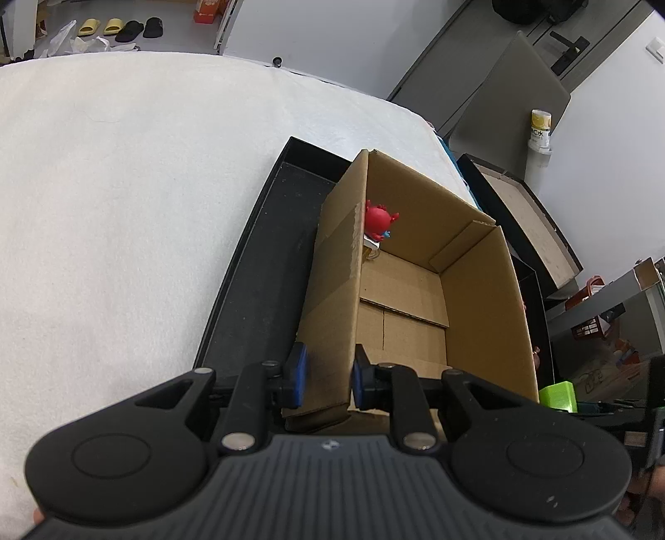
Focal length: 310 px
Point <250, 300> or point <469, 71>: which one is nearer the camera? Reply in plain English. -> Point <250, 300> and point <469, 71> differ in depth, and the closer of them is point <250, 300>.
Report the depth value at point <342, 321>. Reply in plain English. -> The distance between the lens and point <342, 321> is 15.1 cm.
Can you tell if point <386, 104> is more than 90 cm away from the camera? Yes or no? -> No
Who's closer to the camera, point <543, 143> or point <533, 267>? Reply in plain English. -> From the camera's viewpoint, the closer of point <543, 143> and point <533, 267> is point <533, 267>.
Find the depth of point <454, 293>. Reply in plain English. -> Measured from the camera, point <454, 293> is 29.5 cm away.
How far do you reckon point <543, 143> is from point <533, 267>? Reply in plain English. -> Going straight from point <543, 143> to point <533, 267> covers 48.0 cm.
